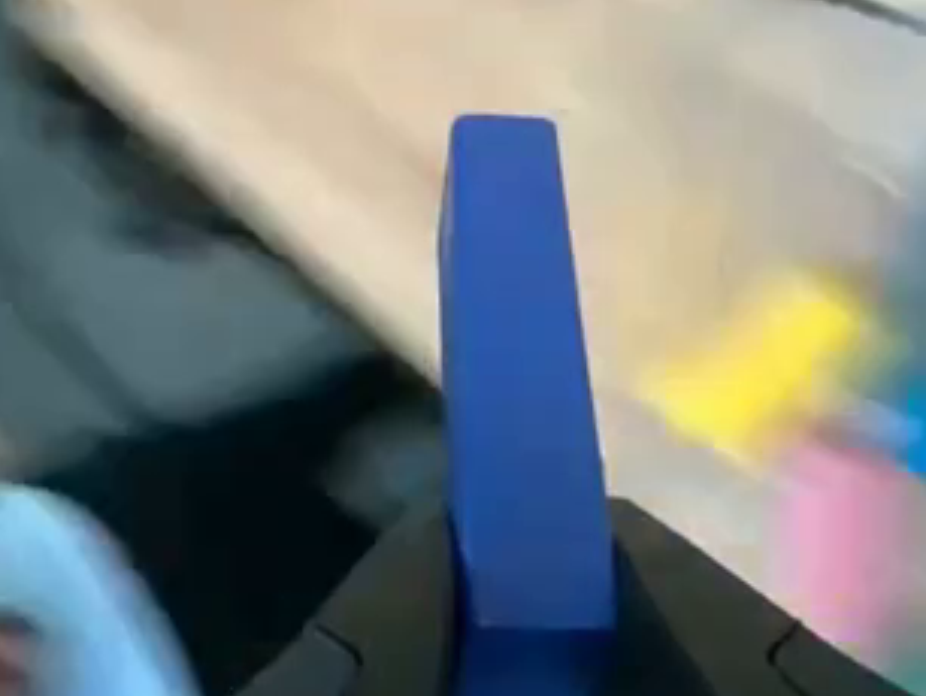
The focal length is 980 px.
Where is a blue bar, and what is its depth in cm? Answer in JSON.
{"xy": [528, 473], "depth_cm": 9.7}
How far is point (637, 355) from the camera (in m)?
0.375
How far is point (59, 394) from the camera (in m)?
2.103
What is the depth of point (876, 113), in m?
0.284
